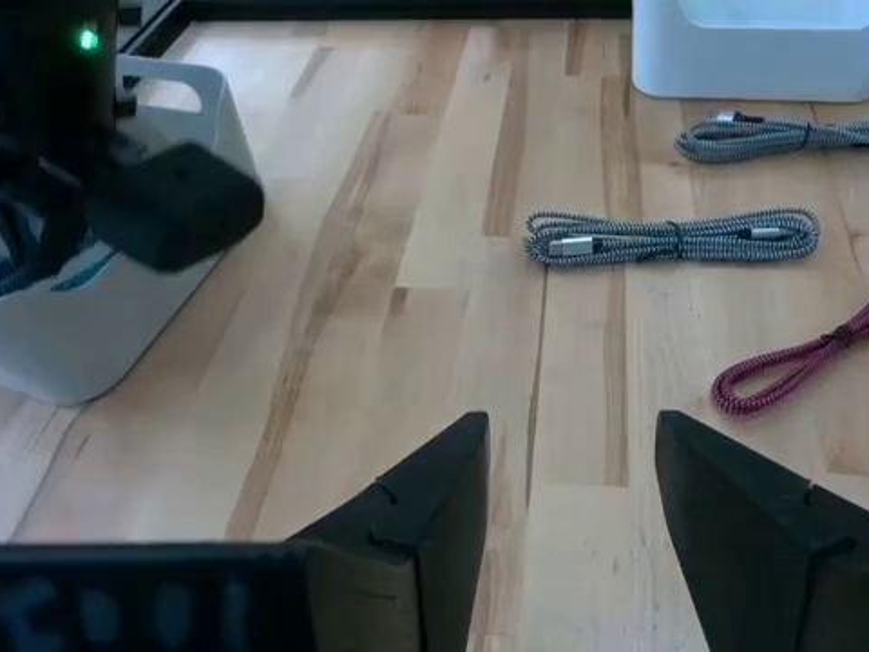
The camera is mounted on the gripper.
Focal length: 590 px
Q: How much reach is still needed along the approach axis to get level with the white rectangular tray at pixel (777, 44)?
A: 0.348 metres.
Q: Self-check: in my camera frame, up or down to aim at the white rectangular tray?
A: Up.
